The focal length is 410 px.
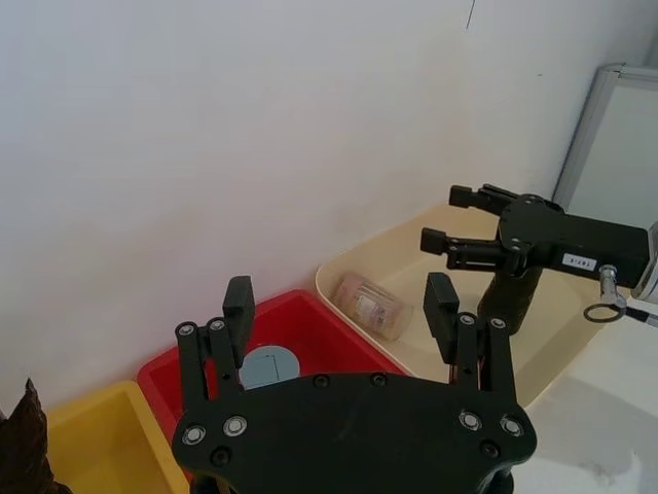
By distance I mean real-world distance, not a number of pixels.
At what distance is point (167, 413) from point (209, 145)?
0.696 feet

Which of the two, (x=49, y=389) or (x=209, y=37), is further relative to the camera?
(x=49, y=389)

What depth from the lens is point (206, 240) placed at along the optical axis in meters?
0.354

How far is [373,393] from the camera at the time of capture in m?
0.109

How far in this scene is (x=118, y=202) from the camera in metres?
0.292

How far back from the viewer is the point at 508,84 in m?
0.557

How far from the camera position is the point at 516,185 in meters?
0.720

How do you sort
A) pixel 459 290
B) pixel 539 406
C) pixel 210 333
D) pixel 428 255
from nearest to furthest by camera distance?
pixel 210 333 < pixel 539 406 < pixel 459 290 < pixel 428 255

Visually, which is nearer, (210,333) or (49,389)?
(210,333)

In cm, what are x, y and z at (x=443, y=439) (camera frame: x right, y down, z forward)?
(2.8, 4.5, 9.7)

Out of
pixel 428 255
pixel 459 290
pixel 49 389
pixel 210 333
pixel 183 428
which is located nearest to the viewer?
pixel 183 428

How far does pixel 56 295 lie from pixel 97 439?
0.440 ft

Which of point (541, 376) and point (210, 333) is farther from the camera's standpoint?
point (541, 376)

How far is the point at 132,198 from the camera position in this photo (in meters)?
0.296

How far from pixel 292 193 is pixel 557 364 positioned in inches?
12.96

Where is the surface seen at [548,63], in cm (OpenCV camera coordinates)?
(32.9, -28.3, 60.3)

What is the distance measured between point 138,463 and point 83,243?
0.656 feet

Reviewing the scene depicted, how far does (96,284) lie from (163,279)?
0.052 m

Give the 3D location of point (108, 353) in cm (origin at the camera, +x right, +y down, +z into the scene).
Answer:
(-18.7, 8.6, 34.0)

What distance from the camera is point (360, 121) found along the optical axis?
409 millimetres

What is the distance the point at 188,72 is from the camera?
0.283m

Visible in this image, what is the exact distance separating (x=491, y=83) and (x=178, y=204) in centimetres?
43.4

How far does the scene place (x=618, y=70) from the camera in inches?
28.02
